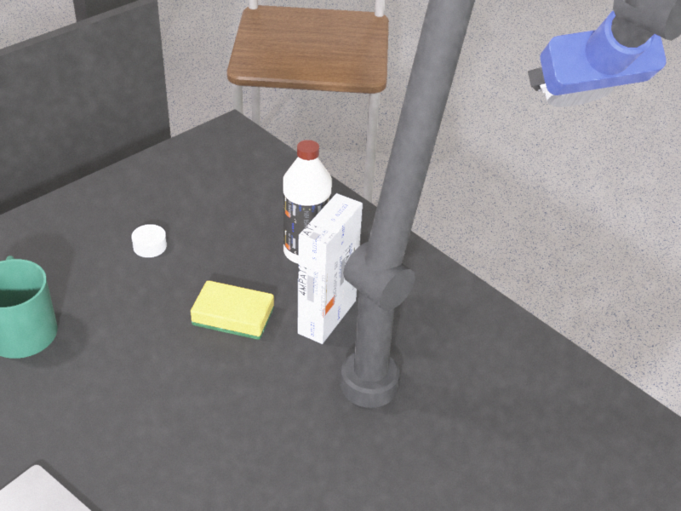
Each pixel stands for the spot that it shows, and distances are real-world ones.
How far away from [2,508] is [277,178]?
26.94 inches

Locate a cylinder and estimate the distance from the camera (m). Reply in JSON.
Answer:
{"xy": [149, 240], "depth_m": 1.384}

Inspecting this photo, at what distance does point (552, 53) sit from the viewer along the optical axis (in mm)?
1079

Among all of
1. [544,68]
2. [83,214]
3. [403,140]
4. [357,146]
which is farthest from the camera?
[357,146]

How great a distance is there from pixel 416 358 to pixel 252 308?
22.9cm

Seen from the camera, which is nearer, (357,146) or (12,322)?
(12,322)

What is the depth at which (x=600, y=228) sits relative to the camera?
2.893 m

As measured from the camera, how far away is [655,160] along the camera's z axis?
10.382 feet

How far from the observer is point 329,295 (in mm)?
1234

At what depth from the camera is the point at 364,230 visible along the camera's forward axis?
145.1 cm

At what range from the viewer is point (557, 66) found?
1.077 meters

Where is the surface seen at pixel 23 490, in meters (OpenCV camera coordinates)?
(-0.357, 0.264, 1.077)

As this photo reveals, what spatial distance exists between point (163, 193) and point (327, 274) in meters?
0.416

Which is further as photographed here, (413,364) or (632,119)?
(632,119)

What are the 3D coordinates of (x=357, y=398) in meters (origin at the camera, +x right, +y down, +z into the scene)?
(0.021, 0.177, 1.187)

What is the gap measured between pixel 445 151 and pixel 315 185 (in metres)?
1.912

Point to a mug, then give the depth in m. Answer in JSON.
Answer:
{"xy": [28, 318], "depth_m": 1.202}

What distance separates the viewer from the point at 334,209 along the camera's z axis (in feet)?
3.964

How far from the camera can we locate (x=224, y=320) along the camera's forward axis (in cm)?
126.8
